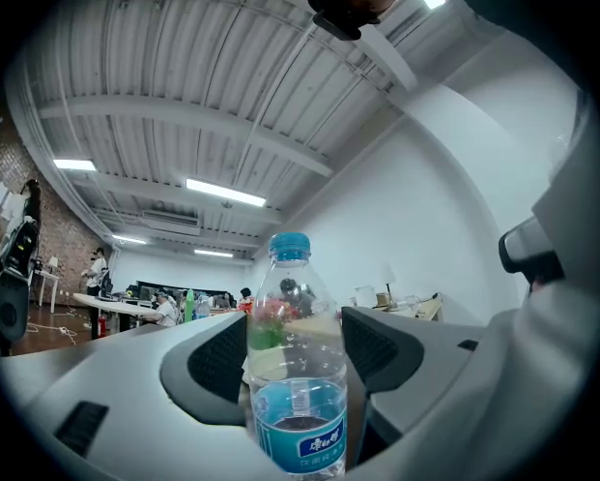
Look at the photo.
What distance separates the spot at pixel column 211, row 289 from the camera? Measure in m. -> 4.46 meters.
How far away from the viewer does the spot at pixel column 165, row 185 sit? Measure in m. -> 2.24 meters.
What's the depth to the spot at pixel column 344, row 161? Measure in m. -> 2.06 meters.
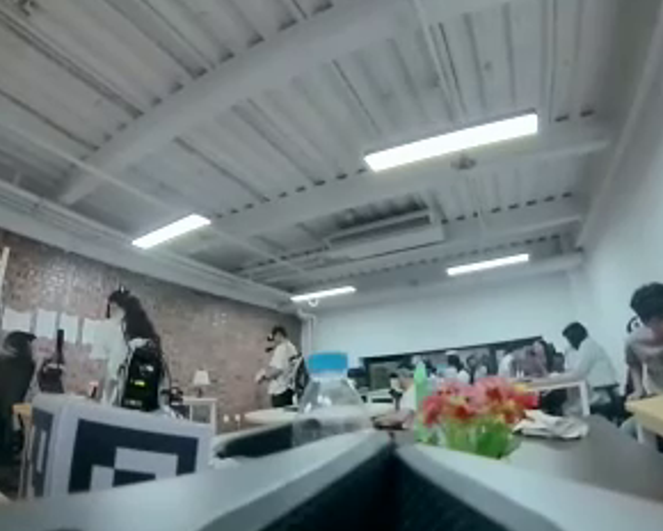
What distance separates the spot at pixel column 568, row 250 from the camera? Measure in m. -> 4.43 meters.
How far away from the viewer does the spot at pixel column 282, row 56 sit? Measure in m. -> 1.95 meters.
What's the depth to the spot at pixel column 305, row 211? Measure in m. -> 3.90 meters.
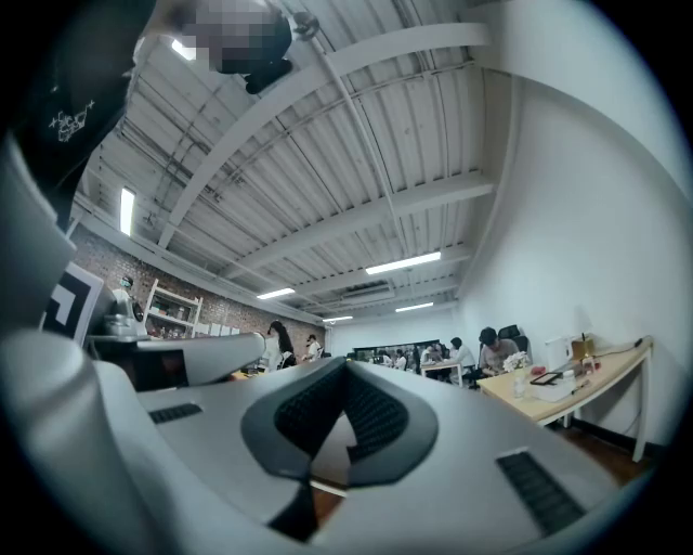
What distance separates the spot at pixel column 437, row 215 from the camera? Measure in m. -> 2.44 meters.
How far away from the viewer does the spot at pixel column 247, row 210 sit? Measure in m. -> 2.22 meters.
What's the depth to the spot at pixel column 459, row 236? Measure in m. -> 2.90 meters.
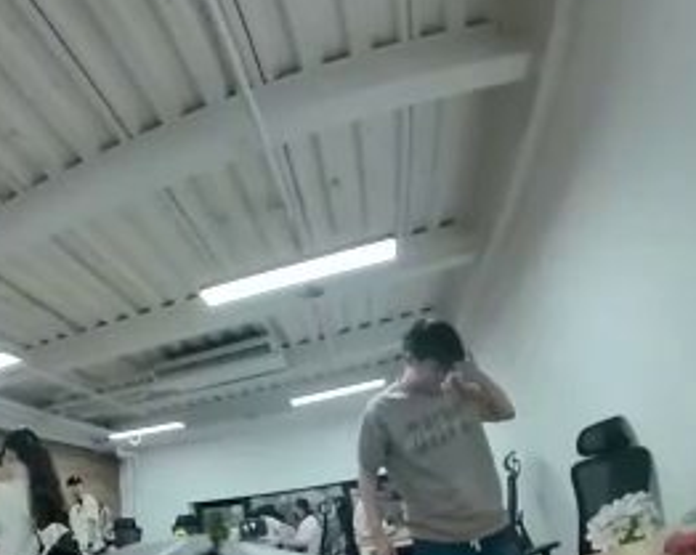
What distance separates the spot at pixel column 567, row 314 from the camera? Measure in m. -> 2.58 meters.
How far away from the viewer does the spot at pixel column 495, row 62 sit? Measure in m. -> 1.94 meters.
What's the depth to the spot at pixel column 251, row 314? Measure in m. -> 3.42 meters.
